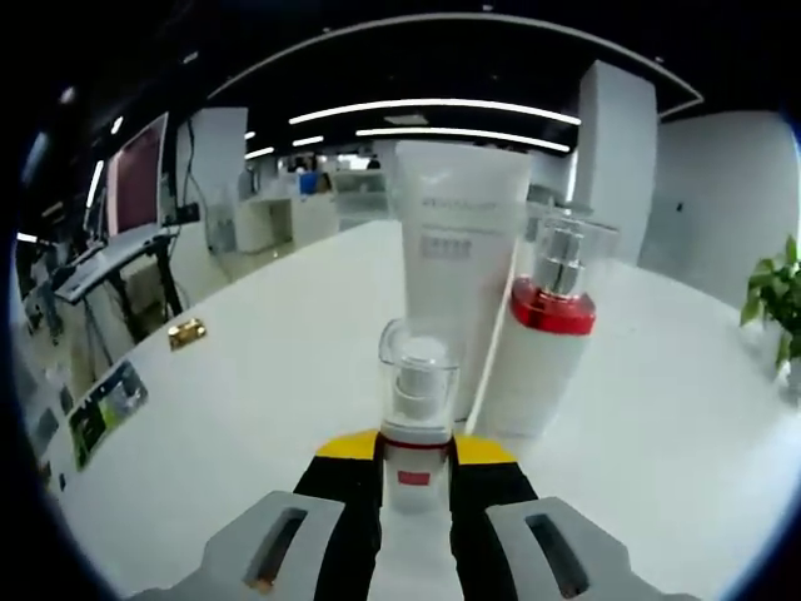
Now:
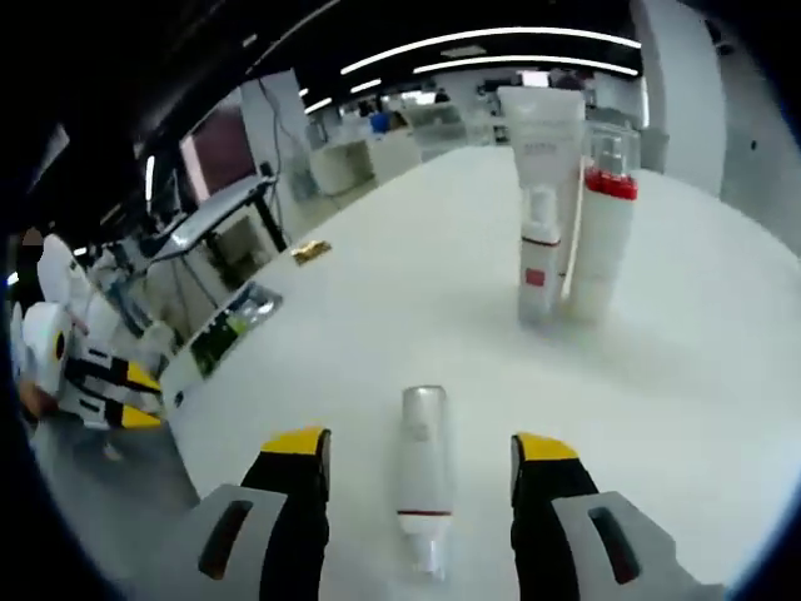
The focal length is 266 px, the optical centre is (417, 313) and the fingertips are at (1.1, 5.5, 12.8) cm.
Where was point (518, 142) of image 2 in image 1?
[414, 233]
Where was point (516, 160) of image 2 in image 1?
[406, 261]
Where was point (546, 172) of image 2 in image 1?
[452, 284]
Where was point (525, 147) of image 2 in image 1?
[422, 242]
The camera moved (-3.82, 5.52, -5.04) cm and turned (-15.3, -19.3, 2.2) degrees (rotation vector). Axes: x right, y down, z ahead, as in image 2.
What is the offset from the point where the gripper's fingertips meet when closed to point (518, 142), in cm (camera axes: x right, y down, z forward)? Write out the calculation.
In image 1: (414, 233)
Lens distortion: too large to triangulate
Depth by eye ≈ 14.5 cm
Right of the camera ≈ 7.0 cm
Down from the camera ≈ -11.8 cm
Offset = (right, down, depth) − fingertips = (7.0, -11.8, 14.5) − (1.1, 5.5, 12.8) = (5.9, -17.3, 1.7) cm
If I closed now, would that point be between the fingertips? no
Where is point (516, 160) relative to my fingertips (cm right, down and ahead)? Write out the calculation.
In image 1: (406, 261)
Lens distortion: too large to triangulate
Depth by eye ≈ 15.9 cm
Right of the camera ≈ 7.1 cm
Down from the camera ≈ -11.0 cm
Offset = (right, down, depth) − fingertips = (7.1, -11.0, 15.9) − (1.1, 5.5, 12.8) = (6.0, -16.5, 3.1) cm
If I closed now, would that point be between the fingertips? no
